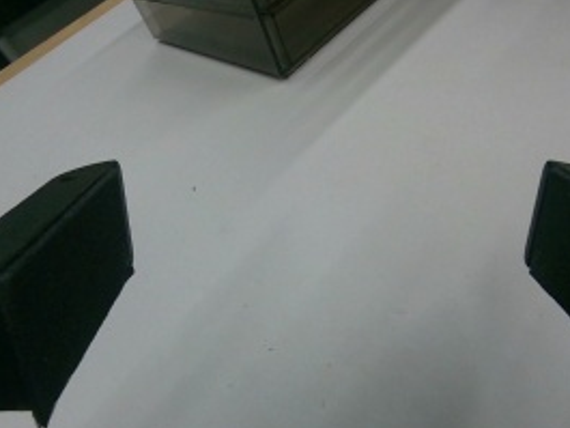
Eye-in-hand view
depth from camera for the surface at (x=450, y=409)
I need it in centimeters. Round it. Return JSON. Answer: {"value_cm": 12}
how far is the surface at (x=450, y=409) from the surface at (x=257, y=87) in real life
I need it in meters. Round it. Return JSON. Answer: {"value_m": 0.18}
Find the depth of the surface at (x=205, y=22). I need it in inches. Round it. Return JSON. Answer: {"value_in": 10}
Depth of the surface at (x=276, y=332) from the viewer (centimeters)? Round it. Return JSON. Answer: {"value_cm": 15}
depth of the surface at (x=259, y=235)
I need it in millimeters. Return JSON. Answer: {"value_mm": 178}
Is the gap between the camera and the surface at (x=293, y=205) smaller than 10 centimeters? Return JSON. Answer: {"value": false}
